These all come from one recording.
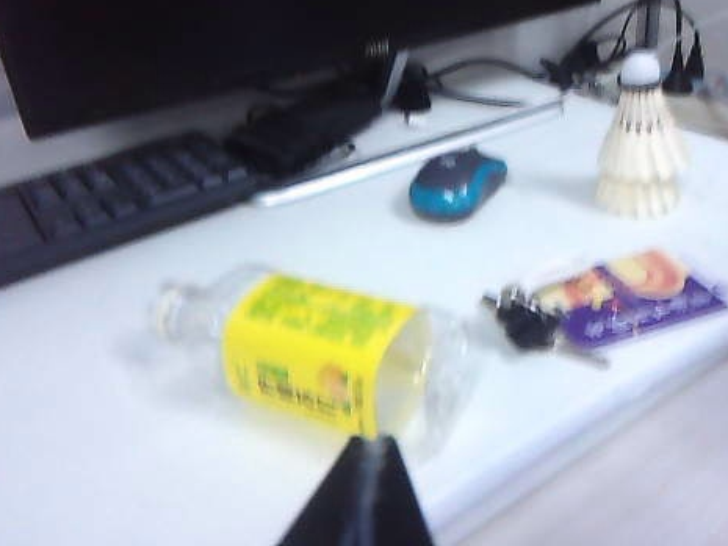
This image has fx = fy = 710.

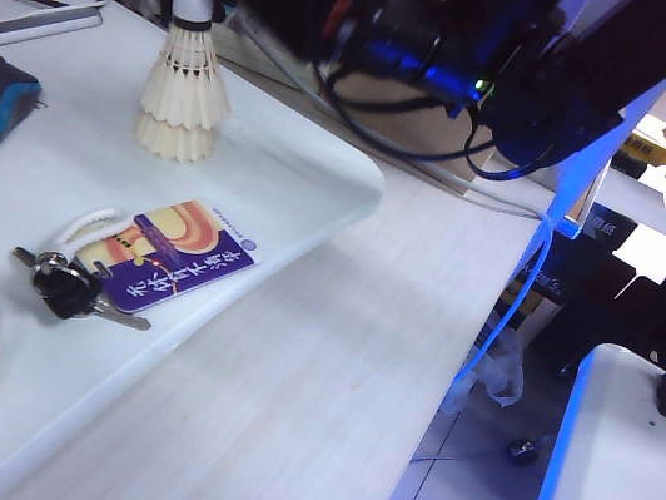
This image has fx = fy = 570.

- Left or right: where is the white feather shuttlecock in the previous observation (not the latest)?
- Right
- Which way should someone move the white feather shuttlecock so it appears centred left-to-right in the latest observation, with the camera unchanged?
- Right
